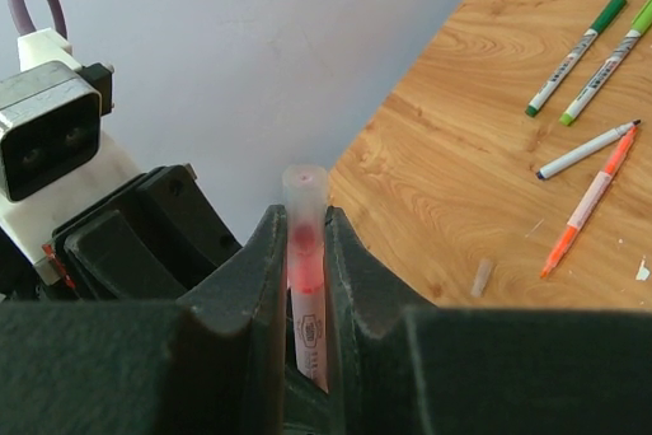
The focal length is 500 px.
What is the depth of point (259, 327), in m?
0.066
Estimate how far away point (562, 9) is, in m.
0.541
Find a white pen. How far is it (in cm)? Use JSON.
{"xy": [571, 158], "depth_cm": 40.6}
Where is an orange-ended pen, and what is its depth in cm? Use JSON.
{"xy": [604, 177], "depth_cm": 37.0}
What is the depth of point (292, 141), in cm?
80.6
